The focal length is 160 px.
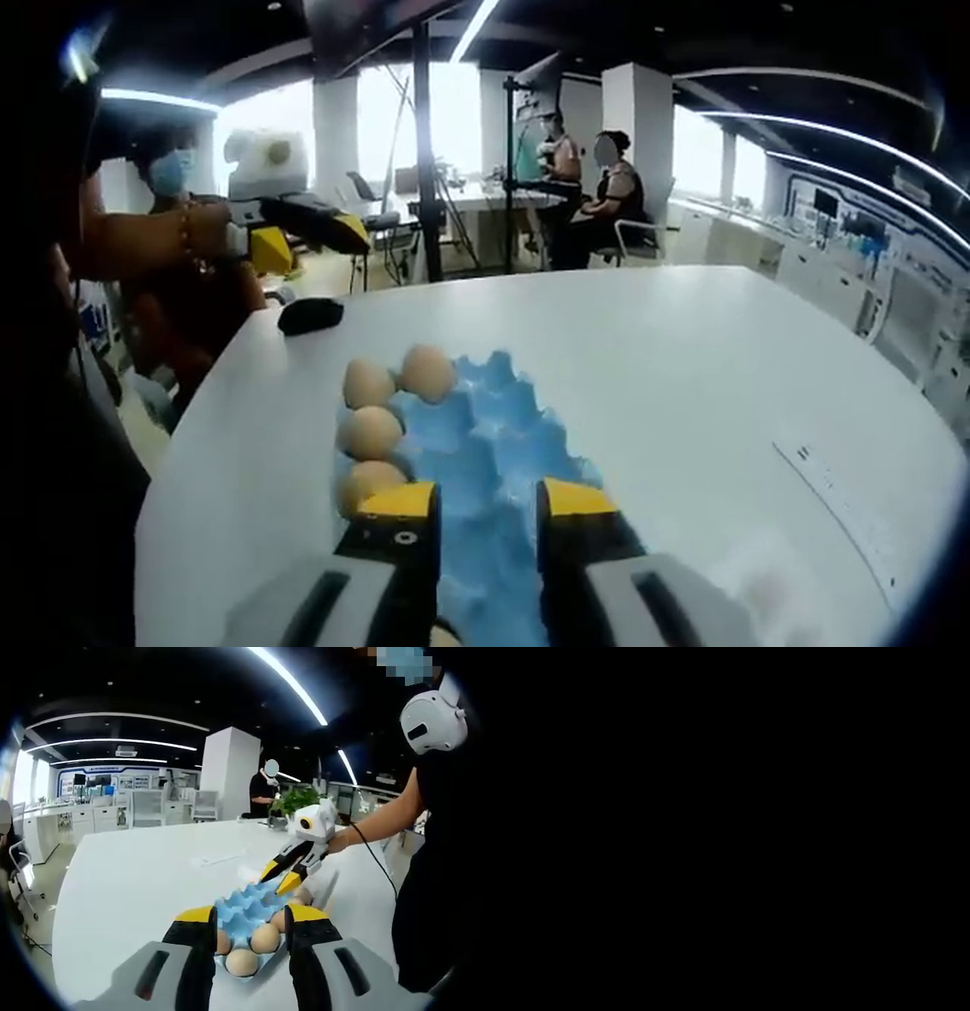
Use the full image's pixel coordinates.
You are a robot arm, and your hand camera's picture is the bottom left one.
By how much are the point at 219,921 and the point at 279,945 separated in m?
0.099

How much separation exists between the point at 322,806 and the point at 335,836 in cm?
8.6

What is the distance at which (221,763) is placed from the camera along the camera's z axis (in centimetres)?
336.0

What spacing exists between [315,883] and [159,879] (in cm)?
42.3

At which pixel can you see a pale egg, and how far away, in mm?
(303, 894), 296 mm

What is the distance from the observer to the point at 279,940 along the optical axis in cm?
19.0

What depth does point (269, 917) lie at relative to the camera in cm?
24.1

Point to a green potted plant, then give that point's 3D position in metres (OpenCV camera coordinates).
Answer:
(294, 799), at (0.321, -0.180, 0.951)

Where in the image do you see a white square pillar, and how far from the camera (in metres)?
(230, 771), 3.318 metres

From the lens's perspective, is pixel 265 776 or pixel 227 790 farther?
pixel 227 790

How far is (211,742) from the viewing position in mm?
3622

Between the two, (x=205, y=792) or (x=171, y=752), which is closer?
(x=205, y=792)

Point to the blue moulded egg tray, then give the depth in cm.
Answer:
(246,909), 26.5 cm

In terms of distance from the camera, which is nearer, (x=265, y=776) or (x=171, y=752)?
(x=265, y=776)

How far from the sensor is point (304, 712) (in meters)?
2.398

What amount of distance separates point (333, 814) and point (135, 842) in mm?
739

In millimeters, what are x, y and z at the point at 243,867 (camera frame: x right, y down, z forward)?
(3, 108, 449)

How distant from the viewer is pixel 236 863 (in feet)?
1.756

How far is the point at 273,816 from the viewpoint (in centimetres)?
117.7

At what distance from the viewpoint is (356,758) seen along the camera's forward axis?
3479 millimetres

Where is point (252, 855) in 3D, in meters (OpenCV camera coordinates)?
(0.037, 0.102, 0.628)
